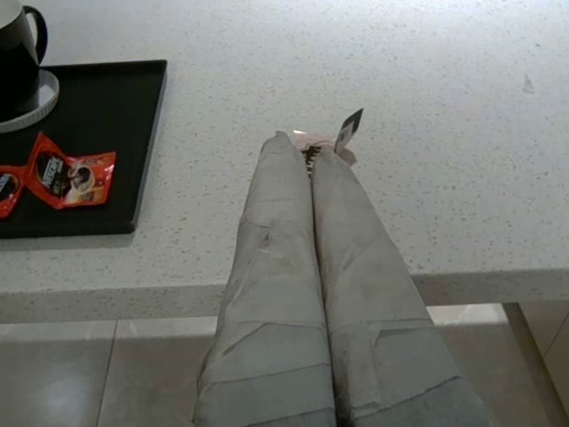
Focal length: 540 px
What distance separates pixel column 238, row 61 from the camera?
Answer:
About 23.2 inches.
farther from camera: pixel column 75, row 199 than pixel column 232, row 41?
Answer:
Nope.
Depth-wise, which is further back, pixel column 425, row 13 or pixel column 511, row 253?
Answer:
Pixel column 425, row 13.
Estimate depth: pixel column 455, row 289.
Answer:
About 15.4 inches.
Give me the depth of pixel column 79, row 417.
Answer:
About 47.6 inches.
